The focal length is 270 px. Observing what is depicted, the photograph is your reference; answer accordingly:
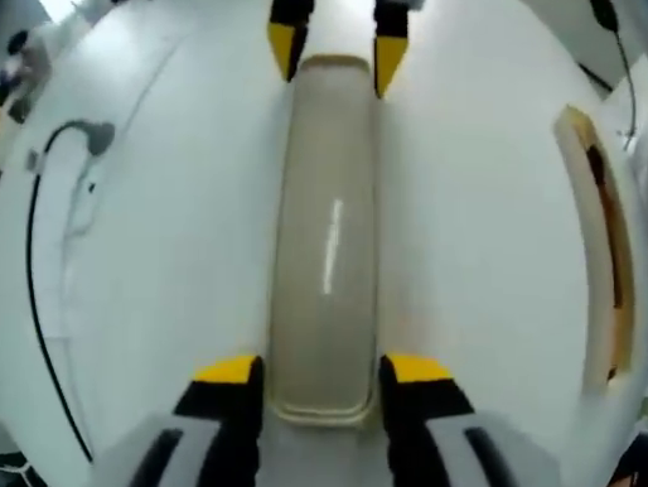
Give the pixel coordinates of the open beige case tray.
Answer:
[600,245]

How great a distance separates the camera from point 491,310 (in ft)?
0.404

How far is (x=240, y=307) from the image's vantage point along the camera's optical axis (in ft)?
0.439

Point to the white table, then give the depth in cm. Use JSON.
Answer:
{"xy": [165, 270], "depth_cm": 14.2}

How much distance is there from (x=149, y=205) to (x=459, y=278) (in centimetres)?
20.4

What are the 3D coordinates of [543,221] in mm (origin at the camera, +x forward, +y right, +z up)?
(133, 150, 15)

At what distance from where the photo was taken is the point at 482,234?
135 millimetres

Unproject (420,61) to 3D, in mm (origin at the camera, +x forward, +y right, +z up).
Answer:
(174, 82, 155)

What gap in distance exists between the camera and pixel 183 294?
0.451 feet

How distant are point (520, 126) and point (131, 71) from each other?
42.6 cm

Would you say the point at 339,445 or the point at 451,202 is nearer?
the point at 339,445

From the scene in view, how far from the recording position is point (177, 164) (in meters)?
0.161

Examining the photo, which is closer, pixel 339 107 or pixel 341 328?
pixel 341 328

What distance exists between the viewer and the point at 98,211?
0.160 m

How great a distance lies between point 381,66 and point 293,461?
0.795 feet

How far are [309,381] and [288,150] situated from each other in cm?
12.7

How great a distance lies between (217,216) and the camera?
0.148m

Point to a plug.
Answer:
[96,138]

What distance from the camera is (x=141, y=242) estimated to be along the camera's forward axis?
148mm

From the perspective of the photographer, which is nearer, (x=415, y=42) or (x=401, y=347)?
(x=401, y=347)

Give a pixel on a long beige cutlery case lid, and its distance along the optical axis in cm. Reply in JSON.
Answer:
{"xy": [325, 245], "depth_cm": 12.9}
